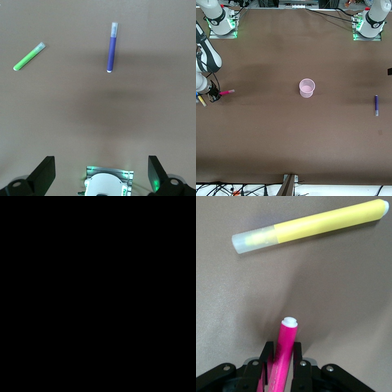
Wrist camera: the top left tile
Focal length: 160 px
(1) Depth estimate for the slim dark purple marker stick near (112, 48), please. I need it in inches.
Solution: 16.8 inches
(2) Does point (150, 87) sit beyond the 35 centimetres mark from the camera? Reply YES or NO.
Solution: YES
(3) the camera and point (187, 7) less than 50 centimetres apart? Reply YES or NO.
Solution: YES
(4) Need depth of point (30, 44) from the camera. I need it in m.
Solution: 0.479 metres
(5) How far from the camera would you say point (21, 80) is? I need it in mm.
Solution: 537 millimetres
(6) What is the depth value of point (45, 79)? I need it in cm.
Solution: 51.8 centimetres
